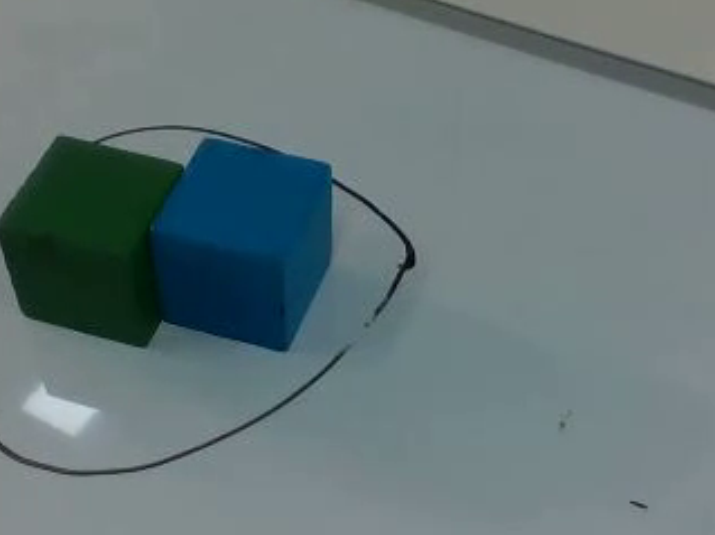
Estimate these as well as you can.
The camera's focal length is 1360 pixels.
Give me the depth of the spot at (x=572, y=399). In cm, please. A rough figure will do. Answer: Looks like 48 centimetres.
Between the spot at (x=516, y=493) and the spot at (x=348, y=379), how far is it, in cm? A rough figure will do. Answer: Estimated: 7 centimetres.
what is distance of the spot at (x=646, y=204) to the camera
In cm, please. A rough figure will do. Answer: Depth: 55 centimetres.
